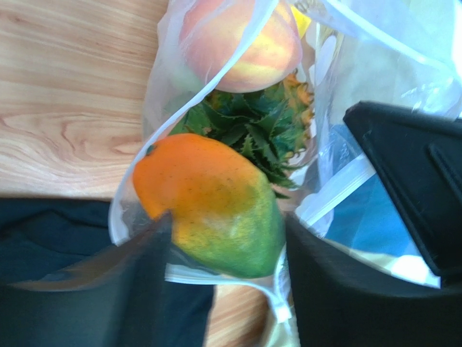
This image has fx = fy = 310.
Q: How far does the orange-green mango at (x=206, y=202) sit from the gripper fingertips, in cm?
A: 1.5 centimetres
